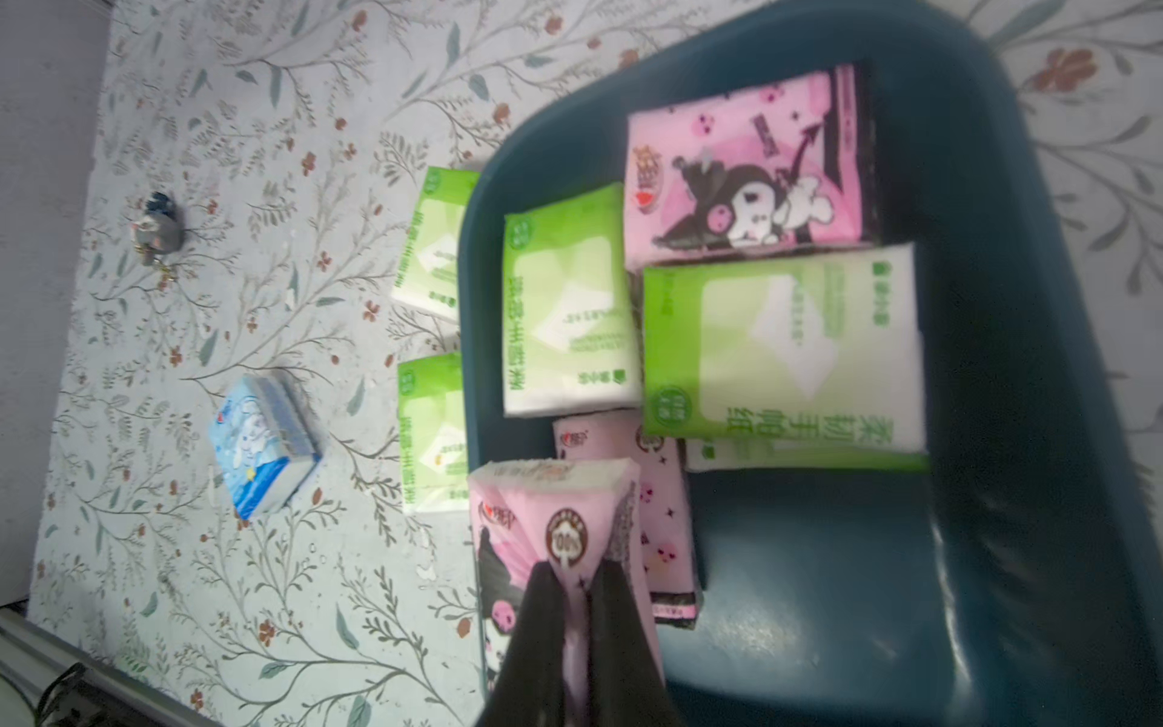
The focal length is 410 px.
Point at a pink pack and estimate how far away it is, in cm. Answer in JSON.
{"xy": [552, 504], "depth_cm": 10.1}
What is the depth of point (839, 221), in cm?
11.1
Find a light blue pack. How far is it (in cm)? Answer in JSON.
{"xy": [265, 440], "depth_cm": 25.5}
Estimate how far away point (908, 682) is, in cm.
13.9
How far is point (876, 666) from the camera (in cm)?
14.2
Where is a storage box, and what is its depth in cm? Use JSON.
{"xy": [882, 598], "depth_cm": 14.4}
